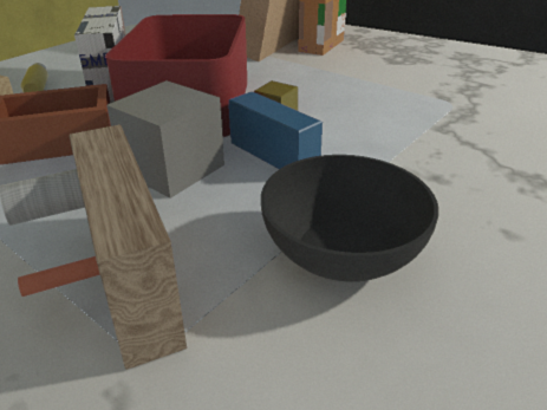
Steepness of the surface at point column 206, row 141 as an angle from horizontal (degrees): 90
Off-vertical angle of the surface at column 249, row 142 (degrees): 0
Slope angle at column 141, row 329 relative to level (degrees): 90
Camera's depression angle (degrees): 36
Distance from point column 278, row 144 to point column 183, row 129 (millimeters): 66
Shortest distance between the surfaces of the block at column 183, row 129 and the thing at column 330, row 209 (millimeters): 70
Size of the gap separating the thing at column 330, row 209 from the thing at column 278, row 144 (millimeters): 31
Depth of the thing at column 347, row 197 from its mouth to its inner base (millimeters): 33
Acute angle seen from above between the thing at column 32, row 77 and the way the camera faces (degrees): 15
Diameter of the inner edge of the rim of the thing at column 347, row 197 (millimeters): 84
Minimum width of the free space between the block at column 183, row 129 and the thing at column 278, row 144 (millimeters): 23
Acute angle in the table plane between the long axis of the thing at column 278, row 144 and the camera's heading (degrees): 43
